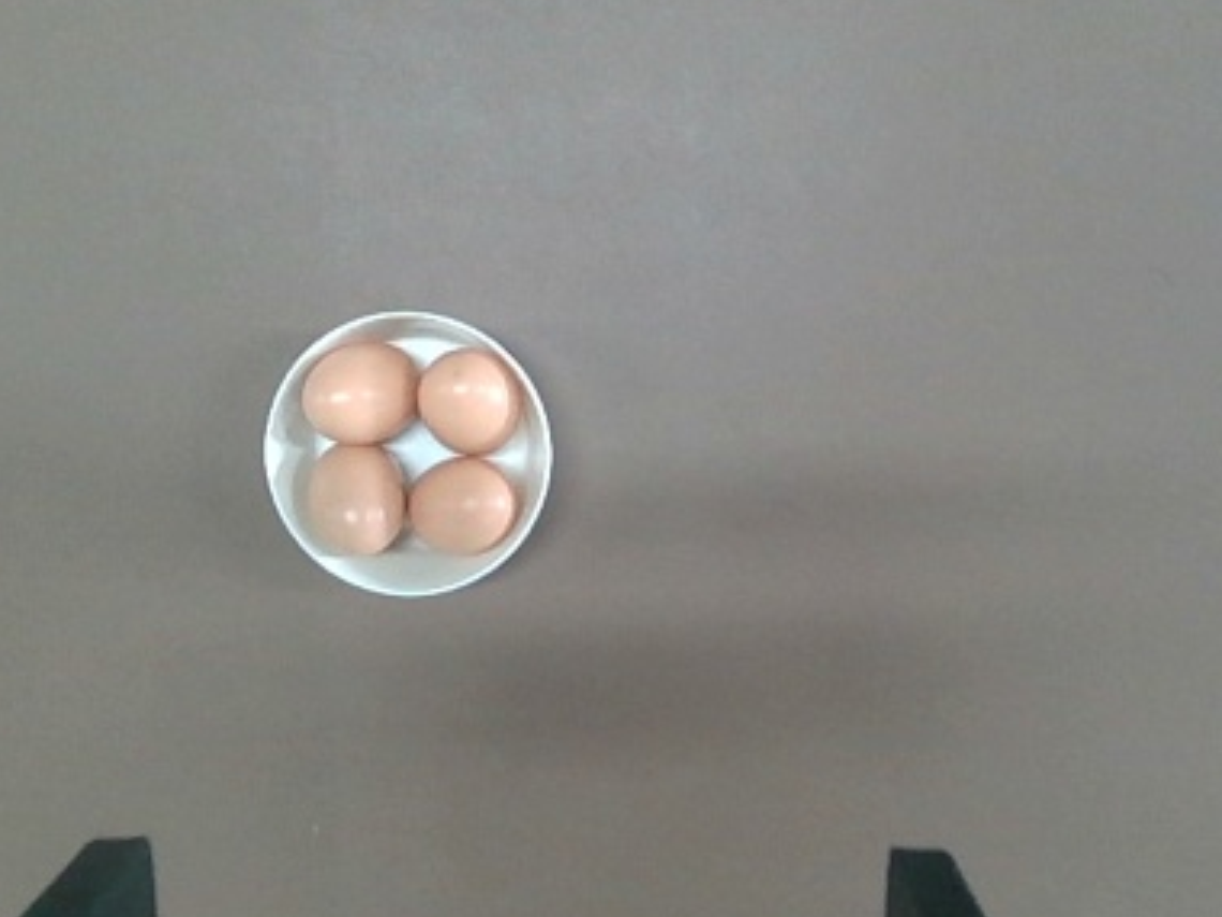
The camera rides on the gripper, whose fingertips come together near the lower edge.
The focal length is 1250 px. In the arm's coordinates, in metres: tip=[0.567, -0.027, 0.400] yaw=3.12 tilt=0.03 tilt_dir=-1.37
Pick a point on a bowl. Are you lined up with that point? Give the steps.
Bowl: at (410, 564)
Spot straight below the gripper: (589, 480)
Offset right in the picture ≈ -0.076 m
Offset up in the picture ≈ -0.032 m
Picture right, in the arm's axes = (cos(yaw), sin(yaw)) = (cos(3.12), sin(3.12)) = (-1.000, 0.022)
Picture up, in the arm's axes = (-sin(yaw), cos(yaw)) = (-0.022, -1.000)
Move = offset right × picture right + offset up × picture up = -0.076 × (-1.000, 0.022) + (-0.032) × (-0.022, -1.000) = (0.077, 0.030) m
Target = tip + move = (0.567, -0.027) + (0.077, 0.030) = (0.644, 0.003) m
Distance to move = √(0.077² + 0.030²) = 0.083 m
Lined up (within 0.02 m)? 0.083 ≥ 0.02, so no
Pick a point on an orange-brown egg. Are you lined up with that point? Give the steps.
Orange-brown egg: at (467, 400)
Spot straight below the gripper: (589, 480)
Offset right in the picture ≈ -0.048 m
Offset up in the picture ≈ 0.040 m
Picture right, in the arm's axes = (cos(yaw), sin(yaw)) = (cos(3.12), sin(3.12)) = (-1.000, 0.022)
Picture up, in the arm's axes = (-sin(yaw), cos(yaw)) = (-0.022, -1.000)
Move = offset right × picture right + offset up × picture up = -0.048 × (-1.000, 0.022) + 0.040 × (-0.022, -1.000) = (0.047, -0.041) m
Target = tip + move = (0.567, -0.027) + (0.047, -0.041) = (0.614, -0.068) m
Distance to move = √(0.047² + (-0.041)²) = 0.062 m
Lined up (within 0.02 m)? 0.062 ≥ 0.02, so no
